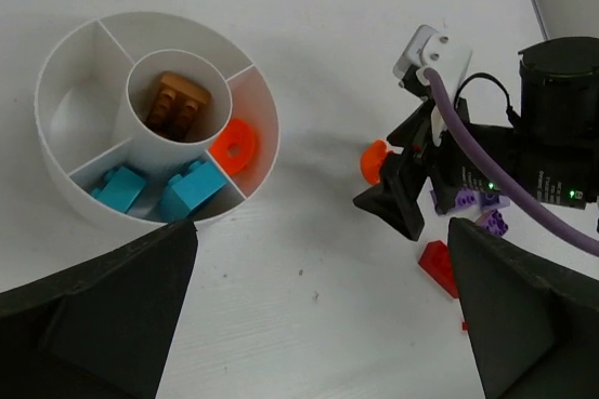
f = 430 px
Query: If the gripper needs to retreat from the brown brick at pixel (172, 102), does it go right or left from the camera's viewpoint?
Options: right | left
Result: right
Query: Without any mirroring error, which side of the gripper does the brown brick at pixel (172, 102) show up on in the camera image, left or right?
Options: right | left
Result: left
